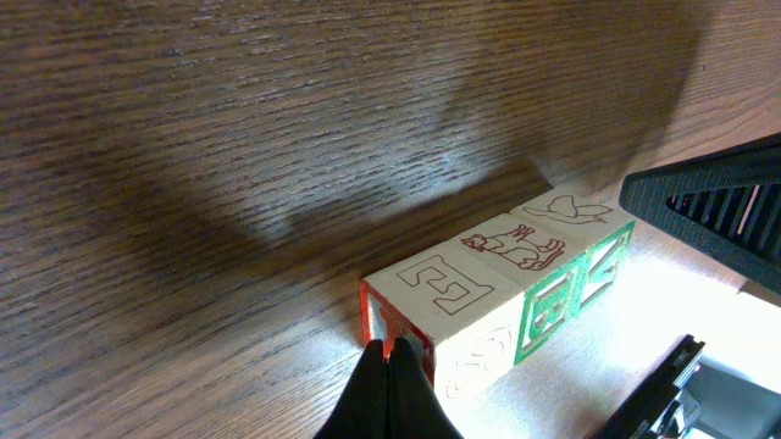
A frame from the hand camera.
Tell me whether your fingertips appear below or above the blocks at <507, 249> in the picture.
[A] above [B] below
[B] below
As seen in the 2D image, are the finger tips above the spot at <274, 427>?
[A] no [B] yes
[B] yes
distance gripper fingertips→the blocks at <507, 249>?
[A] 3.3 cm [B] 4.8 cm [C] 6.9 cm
[B] 4.8 cm
